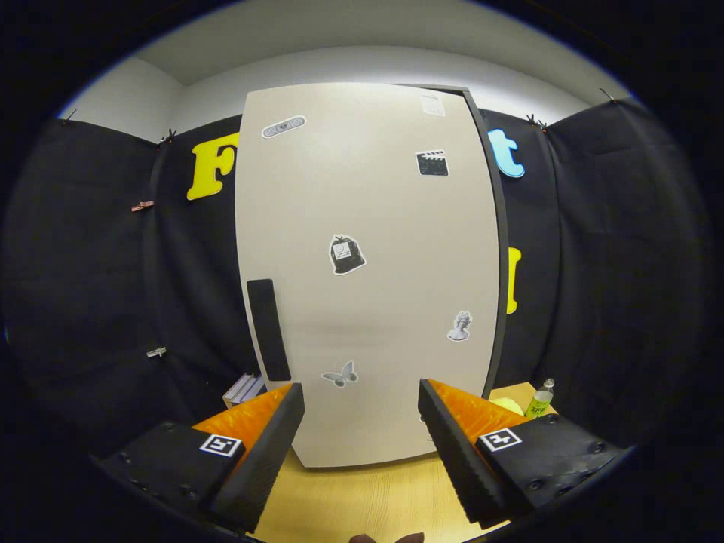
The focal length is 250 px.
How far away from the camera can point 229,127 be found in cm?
71.9

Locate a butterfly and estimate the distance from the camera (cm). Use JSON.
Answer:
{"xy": [338, 378], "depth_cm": 30.5}

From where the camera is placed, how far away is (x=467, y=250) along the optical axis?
303mm

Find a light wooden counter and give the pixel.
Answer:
(361, 501)

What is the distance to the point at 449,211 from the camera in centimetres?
29.5

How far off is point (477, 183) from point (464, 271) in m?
0.14

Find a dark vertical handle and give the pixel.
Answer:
(268, 329)

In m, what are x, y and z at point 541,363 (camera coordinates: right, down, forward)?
(0.891, 0.511, 0.902)

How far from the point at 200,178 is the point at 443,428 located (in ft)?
3.44

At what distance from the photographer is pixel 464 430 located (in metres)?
0.08

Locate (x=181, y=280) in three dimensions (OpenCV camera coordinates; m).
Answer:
(-0.681, 0.033, 0.753)

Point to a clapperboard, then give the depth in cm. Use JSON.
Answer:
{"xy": [432, 163], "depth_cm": 28.7}

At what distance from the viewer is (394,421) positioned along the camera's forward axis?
1.074 ft

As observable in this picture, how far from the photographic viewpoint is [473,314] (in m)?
0.31

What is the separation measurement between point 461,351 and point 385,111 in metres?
0.41

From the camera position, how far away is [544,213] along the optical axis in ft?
2.71

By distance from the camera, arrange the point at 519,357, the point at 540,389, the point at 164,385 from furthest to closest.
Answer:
1. the point at 519,357
2. the point at 164,385
3. the point at 540,389

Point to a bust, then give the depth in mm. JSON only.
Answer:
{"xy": [460, 326], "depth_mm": 313}

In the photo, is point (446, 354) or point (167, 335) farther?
point (167, 335)

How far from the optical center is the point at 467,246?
30.2 centimetres

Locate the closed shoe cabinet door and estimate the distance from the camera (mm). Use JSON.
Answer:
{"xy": [369, 302], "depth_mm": 297}

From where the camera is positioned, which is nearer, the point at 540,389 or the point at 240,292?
the point at 540,389

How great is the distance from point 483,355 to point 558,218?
0.95 m
